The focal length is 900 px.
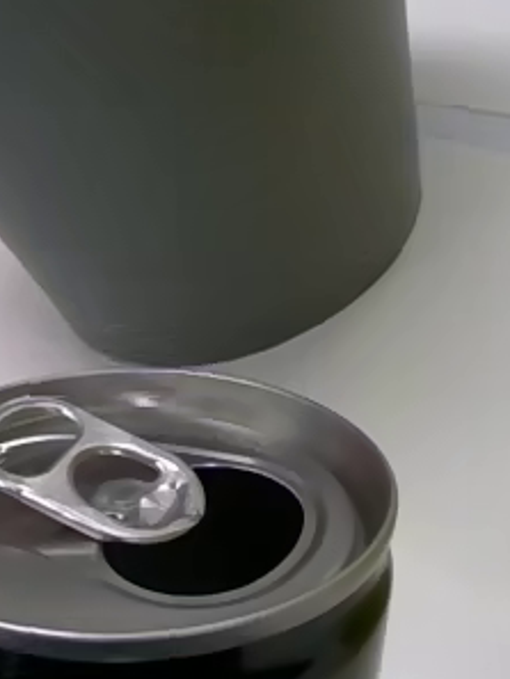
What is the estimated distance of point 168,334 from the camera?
1.045 feet

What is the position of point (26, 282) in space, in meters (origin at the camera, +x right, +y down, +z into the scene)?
(-0.103, -0.026, 0.401)

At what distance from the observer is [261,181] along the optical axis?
27.8 cm

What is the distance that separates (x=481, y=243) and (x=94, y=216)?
14.0 cm

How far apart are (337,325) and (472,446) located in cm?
7.2

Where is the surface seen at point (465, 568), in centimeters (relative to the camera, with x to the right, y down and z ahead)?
(5.6, 6.2, 24.8)

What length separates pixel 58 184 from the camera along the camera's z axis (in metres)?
0.267

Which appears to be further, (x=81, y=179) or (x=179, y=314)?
(x=179, y=314)

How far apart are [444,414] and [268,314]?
0.227ft

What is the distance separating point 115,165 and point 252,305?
0.075 meters

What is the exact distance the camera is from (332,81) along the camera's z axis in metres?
0.271

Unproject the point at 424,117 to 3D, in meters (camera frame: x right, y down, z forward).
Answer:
(0.069, -0.092, 0.394)

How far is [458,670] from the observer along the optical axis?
0.749ft

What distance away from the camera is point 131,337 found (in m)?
0.325

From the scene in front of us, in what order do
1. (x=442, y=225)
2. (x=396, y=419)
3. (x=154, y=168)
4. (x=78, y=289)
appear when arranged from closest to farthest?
1. (x=154, y=168)
2. (x=396, y=419)
3. (x=78, y=289)
4. (x=442, y=225)

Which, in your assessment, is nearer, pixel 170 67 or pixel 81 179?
pixel 170 67

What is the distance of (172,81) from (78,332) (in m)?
0.140

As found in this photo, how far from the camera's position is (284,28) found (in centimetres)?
24.9

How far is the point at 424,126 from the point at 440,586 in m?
0.212

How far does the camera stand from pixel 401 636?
0.784ft

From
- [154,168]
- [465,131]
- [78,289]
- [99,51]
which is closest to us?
[99,51]

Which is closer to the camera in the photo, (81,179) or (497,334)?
(81,179)

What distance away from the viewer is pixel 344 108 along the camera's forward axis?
28.0 centimetres
